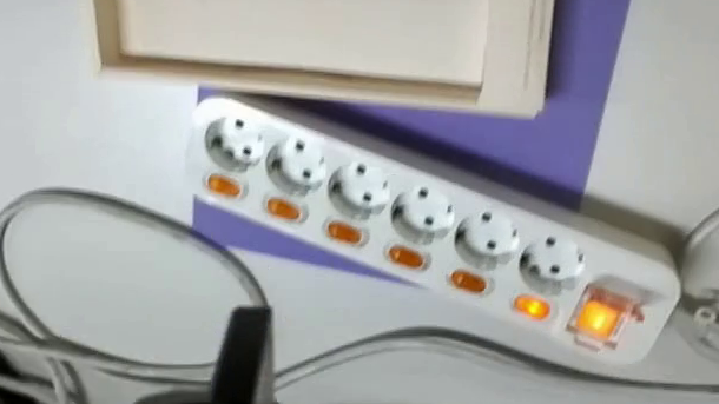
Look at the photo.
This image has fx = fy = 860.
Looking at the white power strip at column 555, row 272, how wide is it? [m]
That'd be about 0.077 m.

